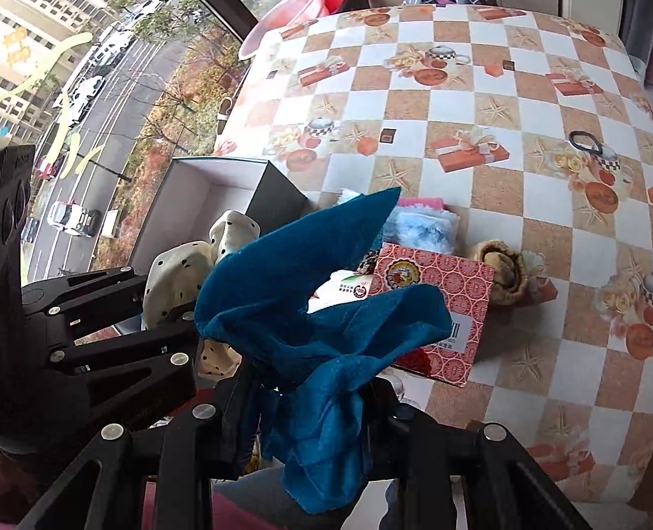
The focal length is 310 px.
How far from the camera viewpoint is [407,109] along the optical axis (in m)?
0.394

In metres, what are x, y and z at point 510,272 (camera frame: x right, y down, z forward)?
(0.159, 0.005, 0.233)

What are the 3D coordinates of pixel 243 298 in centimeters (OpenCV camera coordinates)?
(-2.3, 0.9, 8.2)

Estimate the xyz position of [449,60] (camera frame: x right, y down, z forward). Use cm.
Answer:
(20.1, -32.5, 38.5)

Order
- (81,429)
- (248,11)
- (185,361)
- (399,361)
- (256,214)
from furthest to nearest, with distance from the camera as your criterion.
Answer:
(248,11) → (256,214) → (399,361) → (185,361) → (81,429)

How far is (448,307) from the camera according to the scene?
0.175 meters

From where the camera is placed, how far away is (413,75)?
1.326ft

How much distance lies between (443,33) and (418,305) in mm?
540

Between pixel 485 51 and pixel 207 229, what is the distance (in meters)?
0.554

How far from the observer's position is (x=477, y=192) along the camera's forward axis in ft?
1.078

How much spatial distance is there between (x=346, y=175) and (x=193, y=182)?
0.846 ft

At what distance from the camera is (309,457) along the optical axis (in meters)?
0.076

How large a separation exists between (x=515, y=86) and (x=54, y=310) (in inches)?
21.50

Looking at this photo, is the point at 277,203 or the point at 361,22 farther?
the point at 361,22

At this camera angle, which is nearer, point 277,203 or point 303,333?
point 303,333

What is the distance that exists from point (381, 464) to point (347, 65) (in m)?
0.562

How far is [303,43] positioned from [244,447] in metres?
0.680

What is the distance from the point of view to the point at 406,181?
370 millimetres

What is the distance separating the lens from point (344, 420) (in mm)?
78

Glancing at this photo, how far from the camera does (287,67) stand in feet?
1.706

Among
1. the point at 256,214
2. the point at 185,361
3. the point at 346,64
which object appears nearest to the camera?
the point at 185,361

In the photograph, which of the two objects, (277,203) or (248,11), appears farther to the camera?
(248,11)

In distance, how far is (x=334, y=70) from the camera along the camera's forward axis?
0.469 metres
